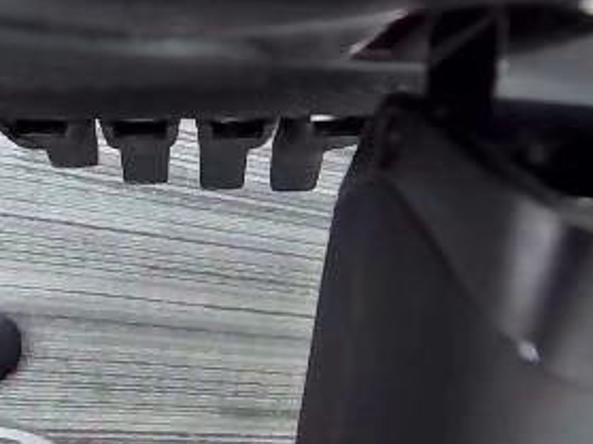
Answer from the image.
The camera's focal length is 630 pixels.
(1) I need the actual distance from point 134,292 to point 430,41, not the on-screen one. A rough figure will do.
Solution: I'd say 54 centimeters.
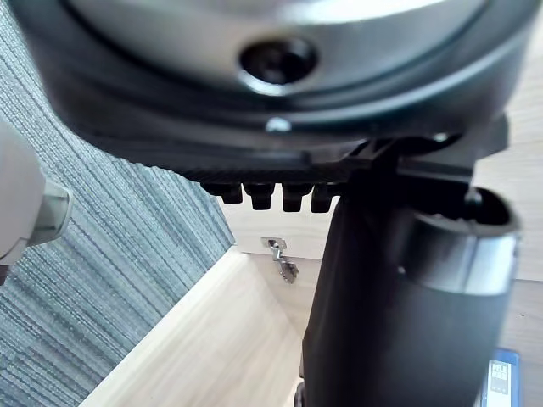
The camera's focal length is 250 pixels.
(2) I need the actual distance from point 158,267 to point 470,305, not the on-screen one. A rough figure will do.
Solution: I'd say 49 centimeters.
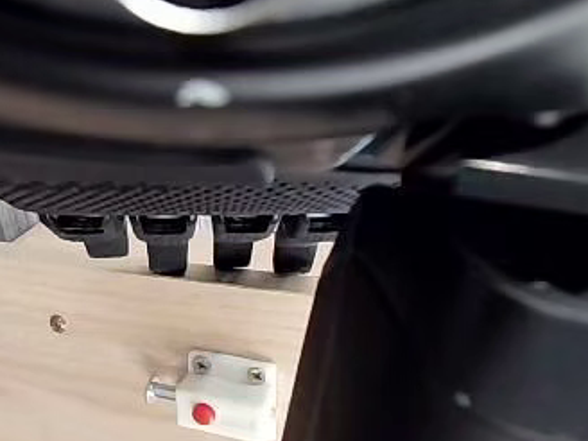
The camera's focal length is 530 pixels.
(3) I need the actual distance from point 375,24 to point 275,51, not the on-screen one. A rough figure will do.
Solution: I'd say 1 centimeter.
